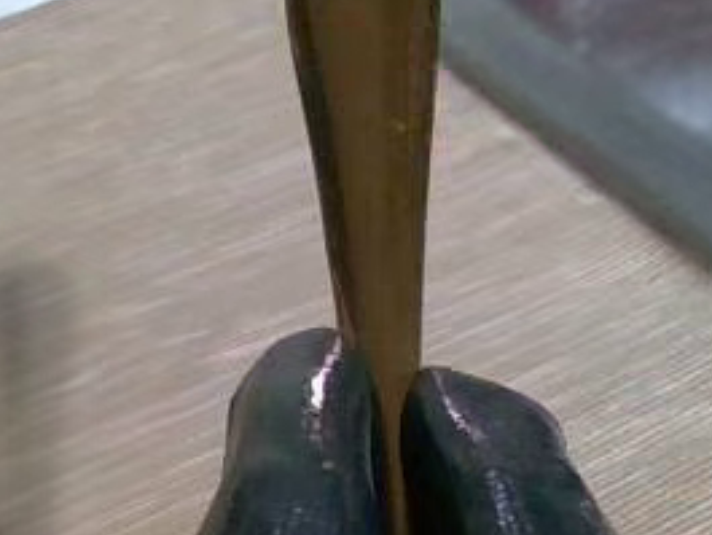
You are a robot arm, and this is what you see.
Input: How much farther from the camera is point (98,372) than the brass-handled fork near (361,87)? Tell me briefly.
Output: With the brass-handled fork near (361,87) set to zero depth, point (98,372) sits at 4 inches.
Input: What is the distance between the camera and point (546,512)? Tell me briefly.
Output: Point (546,512) lies at roughly 3 inches from the camera.
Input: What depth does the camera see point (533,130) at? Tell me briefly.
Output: The distance between the lens and point (533,130) is 10 inches.
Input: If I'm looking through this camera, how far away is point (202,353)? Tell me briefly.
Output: Point (202,353) is at a depth of 9 inches.
